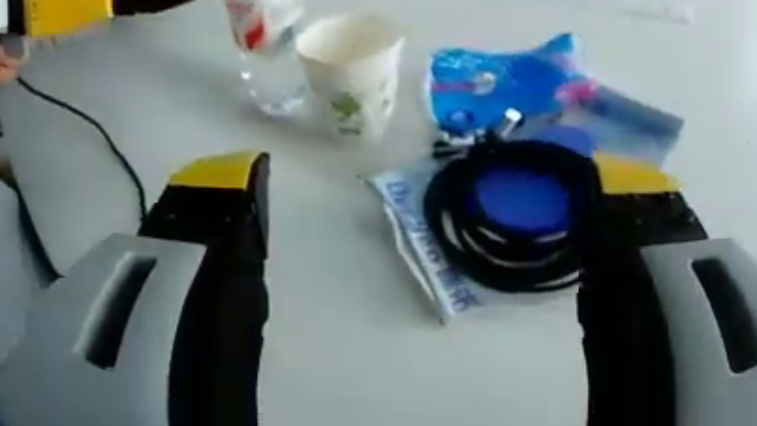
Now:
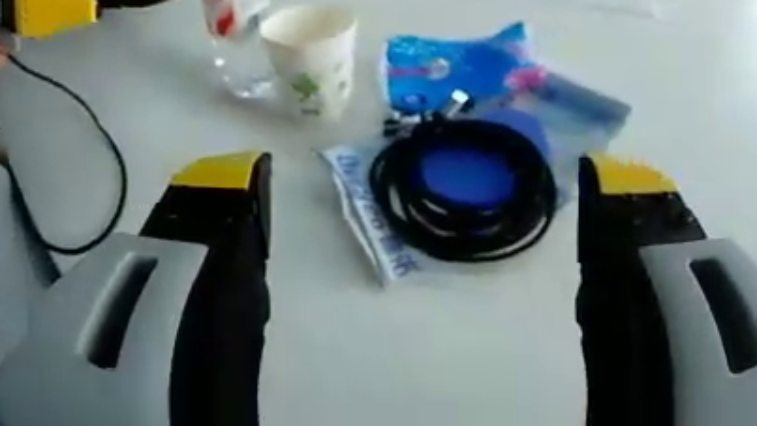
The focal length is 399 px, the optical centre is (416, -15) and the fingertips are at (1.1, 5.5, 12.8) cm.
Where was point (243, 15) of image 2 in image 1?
[274, 28]
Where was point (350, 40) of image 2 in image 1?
[395, 56]
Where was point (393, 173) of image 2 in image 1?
[446, 199]
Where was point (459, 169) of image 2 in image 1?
[514, 193]
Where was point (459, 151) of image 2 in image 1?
[512, 172]
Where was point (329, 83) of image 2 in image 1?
[373, 102]
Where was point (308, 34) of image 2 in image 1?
[351, 51]
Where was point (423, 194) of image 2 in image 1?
[479, 221]
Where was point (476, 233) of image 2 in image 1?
[536, 262]
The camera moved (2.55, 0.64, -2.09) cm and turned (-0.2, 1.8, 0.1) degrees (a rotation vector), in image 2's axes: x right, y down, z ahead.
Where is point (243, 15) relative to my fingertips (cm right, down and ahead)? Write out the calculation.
Match in image 1: (274, 28)
Lens distortion: too large to triangulate
Depth: about 29.6 cm
Right of the camera: about -13.8 cm
Down from the camera: about 2.4 cm
From the fingertips = (right, down, depth) - fingertips = (-13.8, 2.4, 29.6) - (1.1, 5.5, 12.8) = (-14.9, -3.1, 16.8) cm
Between the fingers? no
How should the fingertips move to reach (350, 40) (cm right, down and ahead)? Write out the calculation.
Match in image 1: (395, 56)
Lens distortion: small
Without the rotation = (395, 56) rotated by (0.2, -1.8, -0.1) degrees = (383, 55)
Parallax in x = 383 - 350 = 33 px
Pixels from centre = 383 - 416 = -33 px
Depth = (focal length * move right - pixels from centre * move ahead) / parallax = (399 * 2.55 - (-33) * (-2.09)) / 33 = (1017.45 - 68.97) / 33 = 948.48 / 33 = 28.7 cm
Right of the camera = (x - centre x) * depth / focal length = (350 - 416) * 28.7 / 399 = -4.7 cm
Down from the camera = (y - centre y) * depth / focal length = (40 - (-15)) * 28.7 / 399 = 4.0 cm
From the fingertips = (right, down, depth) - fingertips = (-4.7, 4.0, 28.7) - (1.1, 5.5, 12.8) = (-5.8, -1.5, 15.9) cm
Between the fingers? no
